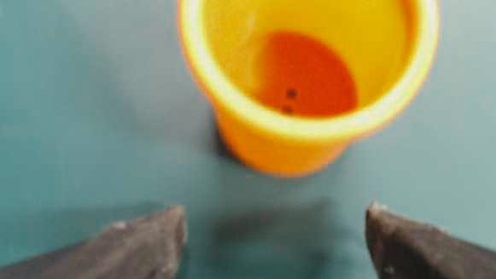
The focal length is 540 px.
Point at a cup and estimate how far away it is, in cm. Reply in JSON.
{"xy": [300, 77], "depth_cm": 18.0}
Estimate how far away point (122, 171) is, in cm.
17.5
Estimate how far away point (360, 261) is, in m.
0.17
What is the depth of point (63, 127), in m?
0.18
